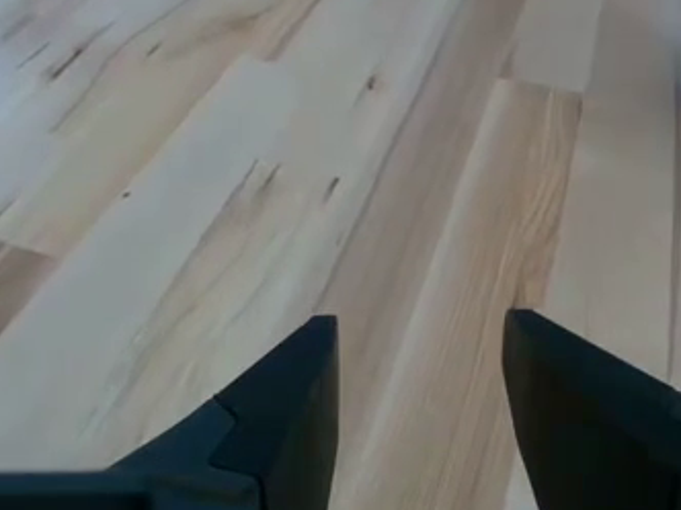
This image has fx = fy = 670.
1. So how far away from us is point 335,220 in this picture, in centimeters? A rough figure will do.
27 centimeters
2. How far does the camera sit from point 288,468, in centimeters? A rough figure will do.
7 centimeters
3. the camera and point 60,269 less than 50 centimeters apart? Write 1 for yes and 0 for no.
1
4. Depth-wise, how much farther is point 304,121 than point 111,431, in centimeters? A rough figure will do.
10 centimeters
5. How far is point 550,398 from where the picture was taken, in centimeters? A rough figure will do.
9 centimeters
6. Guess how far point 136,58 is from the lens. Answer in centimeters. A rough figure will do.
35 centimeters
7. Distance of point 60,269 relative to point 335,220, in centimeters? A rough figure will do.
11 centimeters
